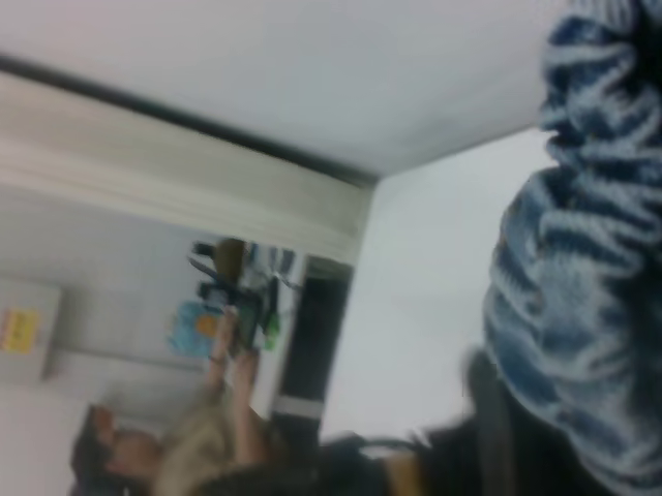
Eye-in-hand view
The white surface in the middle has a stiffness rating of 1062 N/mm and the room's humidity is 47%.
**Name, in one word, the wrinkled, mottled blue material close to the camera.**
Fabric

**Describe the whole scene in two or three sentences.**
The view is blurry and tilted sideways, showing an indoor space with pale walls and a plain white surface in the middle. At the lower left, a person with dark hair and a tan top reaches toward a cluttered work surface. Wrinkled blue denim-like fabric fills much of the right side.

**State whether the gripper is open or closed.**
The gripper can't be seen clearly enough to tell whether it is open or closed.

**Next, the distance between point [227, 273] and the person at [197, 456].**
~0.80 meters

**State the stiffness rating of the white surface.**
The white surface has a stiffness rating of 1062 N/mm.

